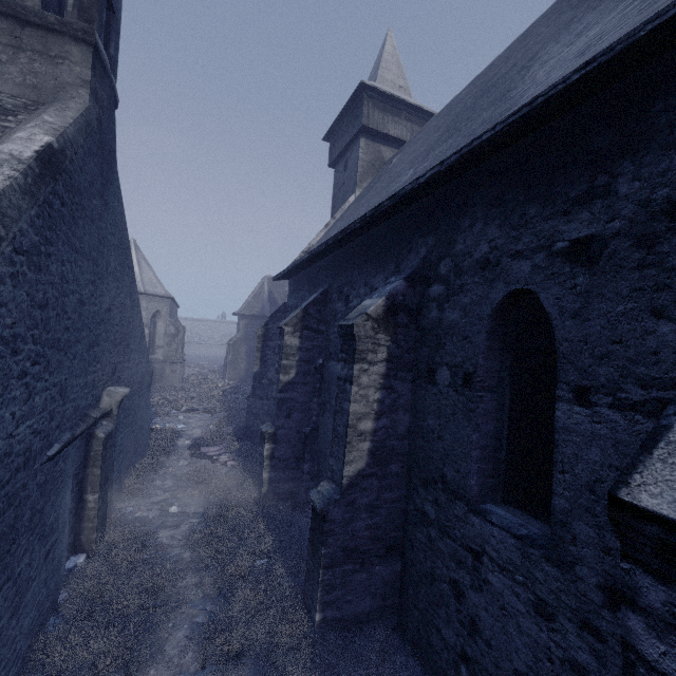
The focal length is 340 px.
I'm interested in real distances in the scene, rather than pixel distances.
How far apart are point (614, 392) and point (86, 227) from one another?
25.0 feet

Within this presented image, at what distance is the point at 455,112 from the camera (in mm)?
8523

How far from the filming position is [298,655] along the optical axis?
4637 mm

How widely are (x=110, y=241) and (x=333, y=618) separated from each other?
8.30m

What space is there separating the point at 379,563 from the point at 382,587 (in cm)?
41

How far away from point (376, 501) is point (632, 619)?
3.91 m

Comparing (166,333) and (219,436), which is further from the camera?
(166,333)

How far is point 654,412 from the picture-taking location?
8.61 feet

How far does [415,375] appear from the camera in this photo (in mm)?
5504

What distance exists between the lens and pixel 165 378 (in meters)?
27.8

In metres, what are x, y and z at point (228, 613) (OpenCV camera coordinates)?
(-1.75, 4.40, 5.40)

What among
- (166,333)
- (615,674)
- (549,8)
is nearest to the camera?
(615,674)

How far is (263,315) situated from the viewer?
33812mm

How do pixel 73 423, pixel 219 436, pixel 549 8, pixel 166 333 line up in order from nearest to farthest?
pixel 73 423 → pixel 549 8 → pixel 219 436 → pixel 166 333

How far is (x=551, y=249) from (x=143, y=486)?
11524 mm

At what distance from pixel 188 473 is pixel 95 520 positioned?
4519 mm

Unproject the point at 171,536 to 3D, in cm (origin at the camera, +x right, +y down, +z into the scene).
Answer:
(-380, 453, 773)

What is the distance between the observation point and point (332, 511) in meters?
5.06

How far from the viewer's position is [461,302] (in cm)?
466

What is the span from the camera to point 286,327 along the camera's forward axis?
916 cm

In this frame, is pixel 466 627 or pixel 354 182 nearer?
pixel 466 627

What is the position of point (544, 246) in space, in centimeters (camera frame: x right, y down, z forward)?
(218, -97, 357)

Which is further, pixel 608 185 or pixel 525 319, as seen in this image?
pixel 525 319
